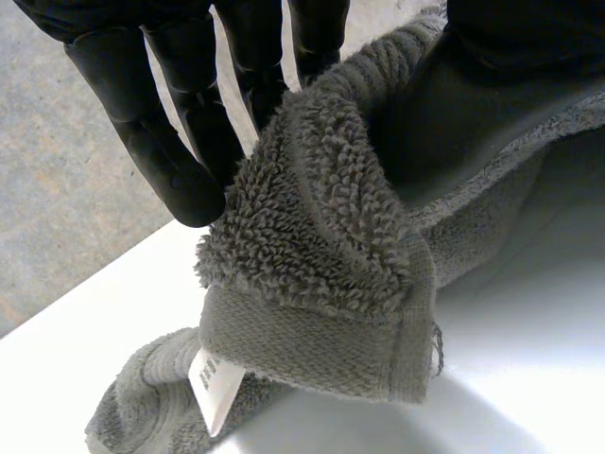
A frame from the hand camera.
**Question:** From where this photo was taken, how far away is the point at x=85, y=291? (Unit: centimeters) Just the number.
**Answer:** 55.0

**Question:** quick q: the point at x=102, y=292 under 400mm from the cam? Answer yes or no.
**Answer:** No

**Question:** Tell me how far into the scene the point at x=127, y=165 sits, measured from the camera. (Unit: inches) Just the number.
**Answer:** 23.3

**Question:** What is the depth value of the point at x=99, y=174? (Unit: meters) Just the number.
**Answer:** 0.576

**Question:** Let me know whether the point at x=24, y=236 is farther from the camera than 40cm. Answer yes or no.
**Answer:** Yes

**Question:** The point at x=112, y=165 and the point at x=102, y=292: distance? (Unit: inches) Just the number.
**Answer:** 8.0

